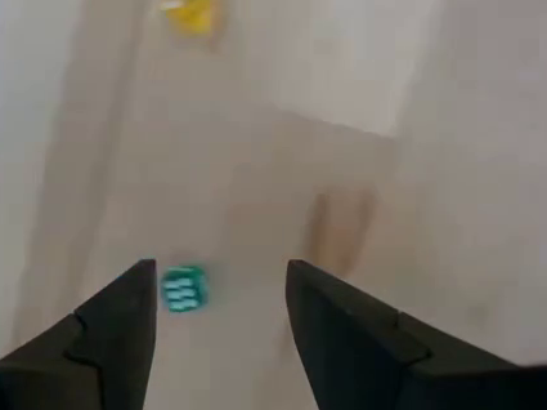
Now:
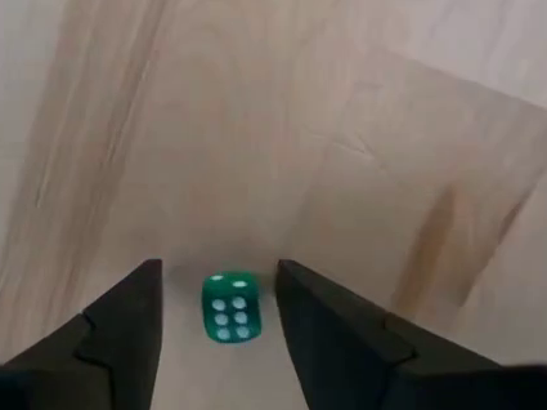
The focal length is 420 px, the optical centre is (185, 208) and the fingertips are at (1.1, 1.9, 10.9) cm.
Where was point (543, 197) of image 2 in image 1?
[386, 193]
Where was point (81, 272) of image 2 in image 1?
[81, 272]
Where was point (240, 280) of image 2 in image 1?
[186, 267]
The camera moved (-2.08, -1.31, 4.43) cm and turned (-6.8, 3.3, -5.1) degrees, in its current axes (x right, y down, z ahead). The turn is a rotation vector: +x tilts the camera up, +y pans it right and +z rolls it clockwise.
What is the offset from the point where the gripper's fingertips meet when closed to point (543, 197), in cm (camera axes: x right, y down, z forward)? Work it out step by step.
Match in image 1: (386, 193)
Lens distortion: small
Without the rotation = (386, 193) rotated by (6.8, -3.3, 5.1) degrees = (361, 160)
Shift in x = 361 - 543 = -182 px
Pixels from centre = 361 - 185 = 176 px
Depth = (focal length * move right - pixels from centre * move ahead) / shift = (420 * (-2.08) - 176 * 4.43) / (-182) = (-873.6 - 779.68) / (-182) = -1653.28 / (-182) = 9.1 cm
Right of the camera ~ 7.9 cm
Down from the camera ~ -0.2 cm
From the fingertips = (right, down, depth) - fingertips = (7.9, -0.2, 9.1) - (1.1, 1.9, 10.9) = (6.8, -2.1, -1.8) cm
If I closed now, would that point be between the fingertips? no
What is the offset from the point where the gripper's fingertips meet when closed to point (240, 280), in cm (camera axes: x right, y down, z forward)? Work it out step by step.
Match in image 1: (186, 267)
Lens distortion: small
Without the rotation = (186, 267) rotated by (6.8, -3.3, 5.1) degrees = (159, 216)
Shift in x = 159 - 240 = -81 px
Pixels from centre = 159 - 185 = -26 px
Depth = (focal length * move right - pixels from centre * move ahead) / shift = (420 * (-2.08) - (-26) * 4.43) / (-81) = (-873.6 - (-115.18)) / (-81) = -758.42 / (-81) = 9.4 cm
Right of the camera = (x - centre x) * depth / focal length = (240 - 185) * 9.4 / 420 = 1.2 cm
Down from the camera = (y - centre y) * depth / focal length = (280 - 208) * 9.4 / 420 = 1.6 cm
From the fingertips = (right, down, depth) - fingertips = (1.2, 1.6, 9.4) - (1.1, 1.9, 10.9) = (0.1, -0.3, -1.5) cm
If I closed now, would that point be between the fingertips? yes
